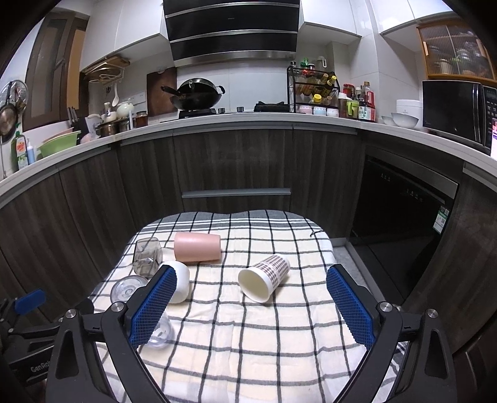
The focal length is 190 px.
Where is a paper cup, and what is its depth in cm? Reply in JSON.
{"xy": [264, 277], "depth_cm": 30.8}
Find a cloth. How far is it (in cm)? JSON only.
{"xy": [248, 356], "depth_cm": 23.2}
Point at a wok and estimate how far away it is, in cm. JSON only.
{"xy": [195, 96], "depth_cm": 89.3}
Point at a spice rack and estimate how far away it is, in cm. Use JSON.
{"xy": [314, 90], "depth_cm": 107.9}
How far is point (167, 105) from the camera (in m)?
1.21
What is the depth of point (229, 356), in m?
0.23
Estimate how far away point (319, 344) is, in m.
0.24
